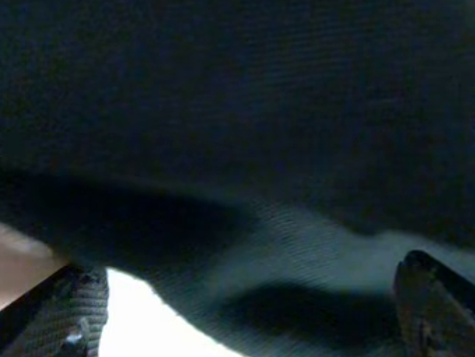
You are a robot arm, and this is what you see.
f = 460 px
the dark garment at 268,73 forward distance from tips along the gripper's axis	0.020 m
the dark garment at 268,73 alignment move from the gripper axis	right by 0.004 m, then up by 0.037 m
